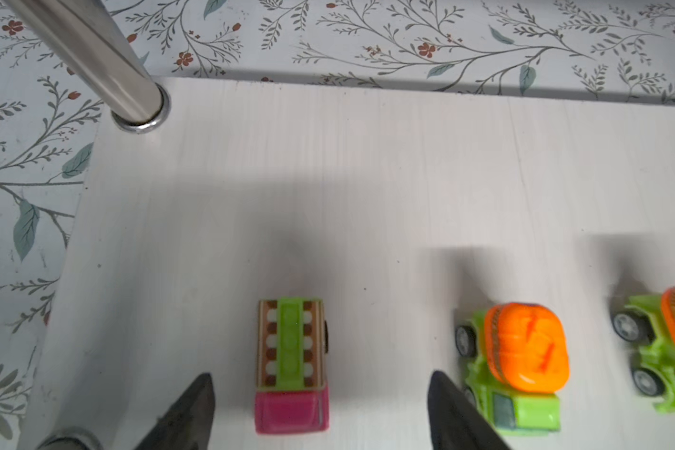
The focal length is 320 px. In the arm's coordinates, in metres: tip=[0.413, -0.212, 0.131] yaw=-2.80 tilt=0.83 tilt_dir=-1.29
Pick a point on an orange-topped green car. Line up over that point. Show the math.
Orange-topped green car: pixel (511, 340)
Where the gripper would land: (313, 385)
Error right in the picture ~ 0.074 m
Error up in the picture ~ 0.013 m
Picture right, in the arm's axes = (cos(yaw), sin(yaw)) = (cos(-2.80), sin(-2.80)) = (-0.942, -0.335)
Picture up, in the arm's axes = (-sin(yaw), cos(yaw)) = (0.335, -0.942)
Move = error right * picture right + error up * picture up = 0.074 * (-0.942, -0.335) + 0.013 * (0.335, -0.942) = (-0.065, -0.037) m
New position = tip + move = (0.413, -0.212) + (-0.065, -0.037) = (0.348, -0.249) m
Length of the move = sqrt((-0.065)**2 + (-0.037)**2) = 0.075 m
Lined up already (within 0.02 m)? 0.075 >= 0.02, so no
